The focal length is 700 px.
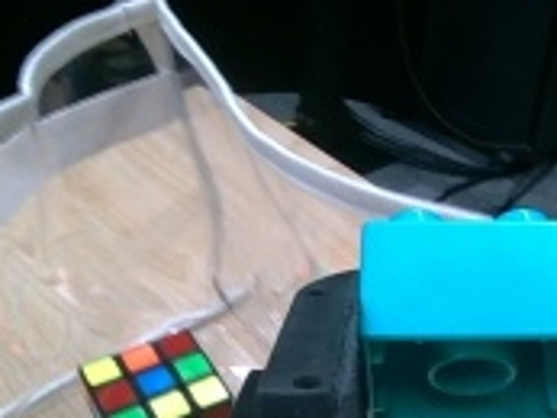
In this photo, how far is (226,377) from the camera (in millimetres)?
413

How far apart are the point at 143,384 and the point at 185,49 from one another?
153mm

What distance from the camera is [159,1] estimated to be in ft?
1.076

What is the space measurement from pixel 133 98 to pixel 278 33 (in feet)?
4.594

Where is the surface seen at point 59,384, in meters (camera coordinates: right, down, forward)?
(-0.120, 0.099, 0.415)

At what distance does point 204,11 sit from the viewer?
153.6 cm

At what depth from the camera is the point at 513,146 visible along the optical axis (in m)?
1.664

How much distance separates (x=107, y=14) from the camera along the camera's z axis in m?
0.317

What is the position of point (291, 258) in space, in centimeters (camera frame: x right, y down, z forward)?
(1.0, 3.5, 49.5)

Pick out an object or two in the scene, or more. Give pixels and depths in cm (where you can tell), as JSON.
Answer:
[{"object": "colour cube", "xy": [152, 400], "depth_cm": 33.2}, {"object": "teal block", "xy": [474, 323], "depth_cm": 8.0}, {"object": "bag", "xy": [56, 213]}]

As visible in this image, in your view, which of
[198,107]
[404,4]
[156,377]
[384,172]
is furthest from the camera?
[384,172]

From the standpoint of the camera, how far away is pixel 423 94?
5.546 feet

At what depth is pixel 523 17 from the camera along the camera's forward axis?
147.8 cm

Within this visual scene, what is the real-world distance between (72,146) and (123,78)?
0.125 feet

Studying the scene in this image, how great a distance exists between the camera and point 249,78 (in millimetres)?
1709

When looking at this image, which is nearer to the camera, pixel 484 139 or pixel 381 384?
pixel 381 384

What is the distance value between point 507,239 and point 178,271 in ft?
1.380

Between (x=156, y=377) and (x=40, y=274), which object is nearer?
(x=156, y=377)
